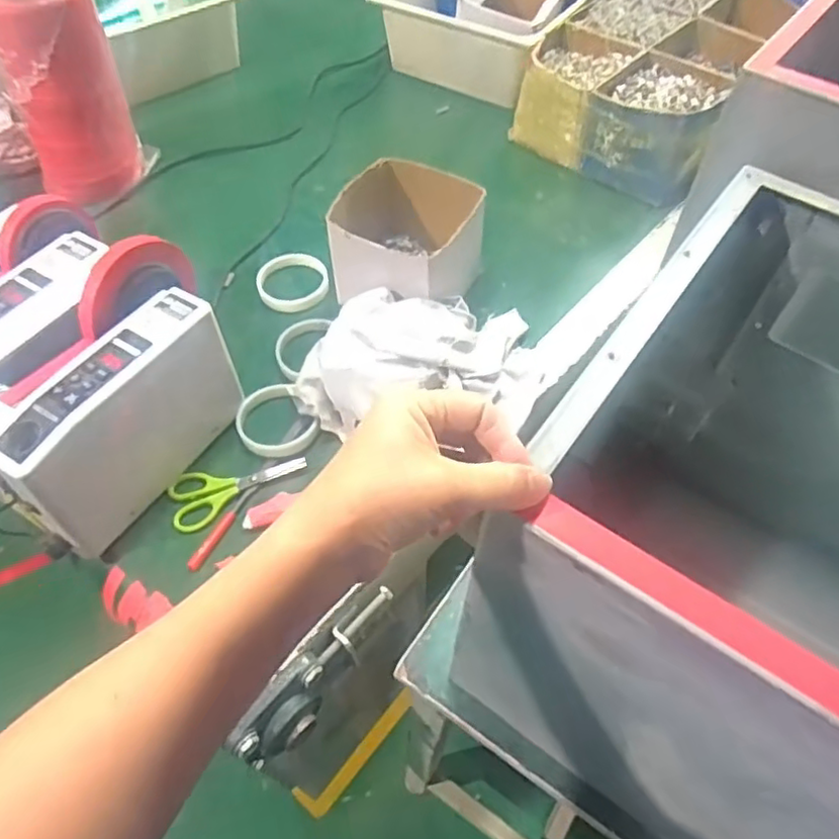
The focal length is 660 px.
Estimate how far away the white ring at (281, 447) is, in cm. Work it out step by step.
Endpoints: (235, 426), (320, 426)
Real size ≈ 8.6 cm
Size in pixels = 320 - 235 = 85 px
Distance = focal length * real size / size in pixels = 660 * 8.6 / 85 = 66.8 cm
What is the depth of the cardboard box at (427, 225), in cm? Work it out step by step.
Endpoints: (326, 231), (483, 231)
Real size ≈ 17.5 cm
Size in pixels = 483 - 326 = 157 px
Distance = focal length * real size / size in pixels = 660 * 17.5 / 157 = 73.6 cm
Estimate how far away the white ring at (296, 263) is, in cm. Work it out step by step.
Endpoints: (255, 283), (329, 283)
Real size ≈ 8.9 cm
Size in pixels = 329 - 255 = 74 px
Distance = focal length * real size / size in pixels = 660 * 8.9 / 74 = 79.4 cm
